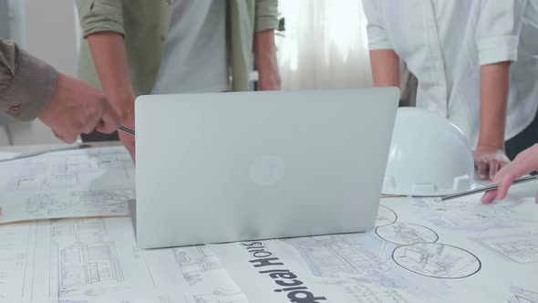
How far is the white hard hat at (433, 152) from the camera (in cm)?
110.6
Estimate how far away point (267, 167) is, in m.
0.798
